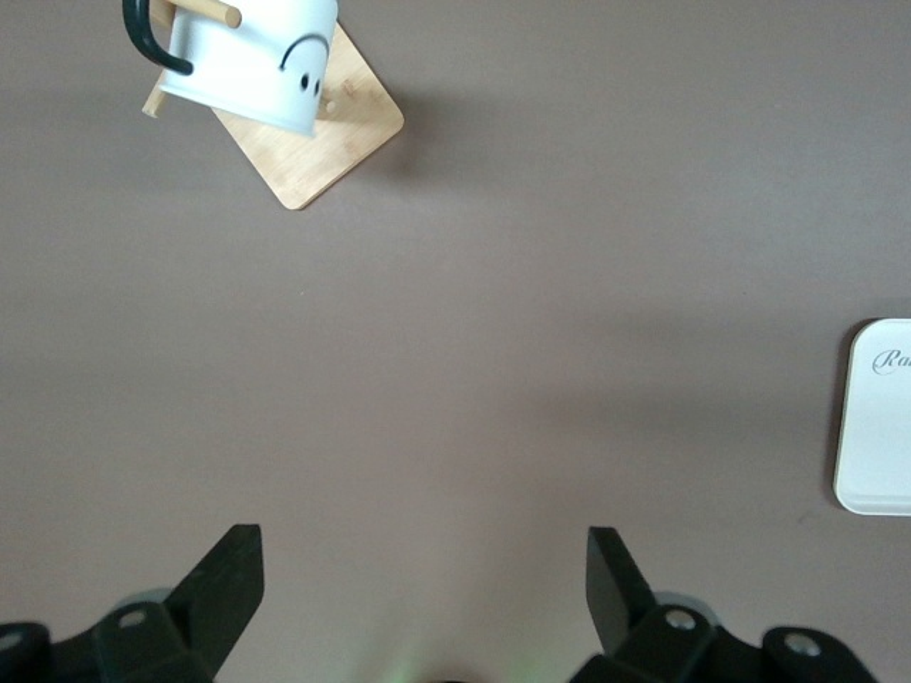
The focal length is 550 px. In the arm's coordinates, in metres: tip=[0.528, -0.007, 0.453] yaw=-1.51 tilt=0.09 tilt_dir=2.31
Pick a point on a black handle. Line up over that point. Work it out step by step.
Black handle: at (137, 22)
Going straight down, the gripper lands at: (481, 342)
Error right in the image ≈ -0.152 m
Error up in the image ≈ 0.206 m
Image right, in the arm's axes = (cos(yaw), sin(yaw)) = (cos(-1.51), sin(-1.51)) = (0.061, -0.998)
Image up, in the arm's axes = (-sin(yaw), cos(yaw)) = (0.998, 0.061)
Move = error right * image right + error up * image up = -0.152 * (0.061, -0.998) + 0.206 * (0.998, 0.061) = (0.196, 0.164) m
Target = tip + move = (0.528, -0.007) + (0.196, 0.164) = (0.724, 0.157) m
Length of the move = sqrt(0.196^2 + 0.164^2) = 0.256 m
Lined up before the move (within 0.02 m)? 0.256 >= 0.02, so no
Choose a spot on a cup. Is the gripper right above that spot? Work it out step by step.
Cup: at (258, 70)
Going straight down, the gripper lands at: (481, 342)
Error right in the image ≈ -0.107 m
Error up in the image ≈ 0.192 m
Image right, in the arm's axes = (cos(yaw), sin(yaw)) = (cos(-1.51), sin(-1.51)) = (0.061, -0.998)
Image up, in the arm's axes = (-sin(yaw), cos(yaw)) = (0.998, 0.061)
Move = error right * image right + error up * image up = -0.107 * (0.061, -0.998) + 0.192 * (0.998, 0.061) = (0.185, 0.118) m
Target = tip + move = (0.528, -0.007) + (0.185, 0.118) = (0.713, 0.111) m
Length of the move = sqrt(0.185^2 + 0.118^2) = 0.219 m
Lined up (within 0.02 m)? 0.219 >= 0.02, so no
